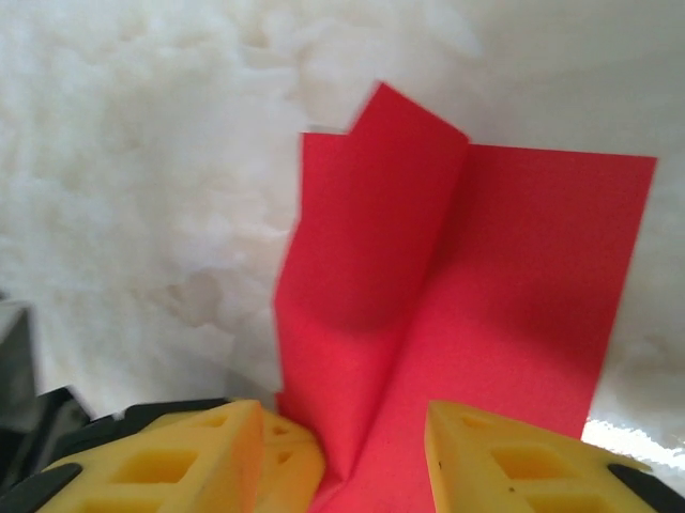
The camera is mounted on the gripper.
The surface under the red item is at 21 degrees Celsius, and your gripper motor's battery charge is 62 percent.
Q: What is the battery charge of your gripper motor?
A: The battery charge of my gripper motor is 62 percent.
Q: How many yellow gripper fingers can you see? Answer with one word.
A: Two
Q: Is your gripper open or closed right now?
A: My gripper is open, with a gap between its two fingers.
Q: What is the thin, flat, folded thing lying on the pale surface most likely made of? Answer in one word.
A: Paper
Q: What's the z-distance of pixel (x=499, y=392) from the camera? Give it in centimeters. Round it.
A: 11
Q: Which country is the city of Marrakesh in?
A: Marrakesh is in Morocco.
